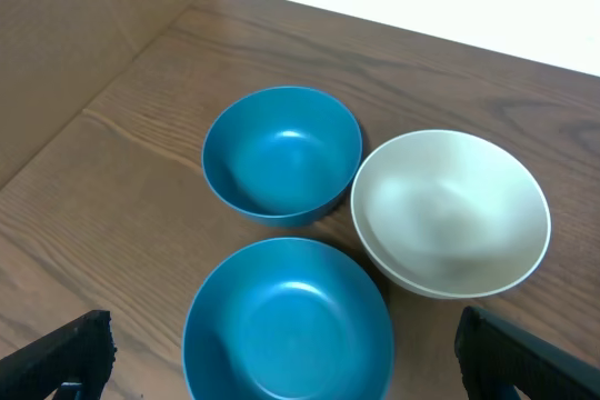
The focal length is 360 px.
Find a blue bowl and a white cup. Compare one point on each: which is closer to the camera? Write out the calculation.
Blue bowl: pixel (288, 333), depth ≈ 34.1 cm
White cup: pixel (450, 212), depth ≈ 38.5 cm
Compare the depths: 34.1 < 38.5
Closer: blue bowl
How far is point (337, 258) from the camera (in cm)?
31.9
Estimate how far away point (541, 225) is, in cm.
30.3
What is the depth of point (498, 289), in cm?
28.6
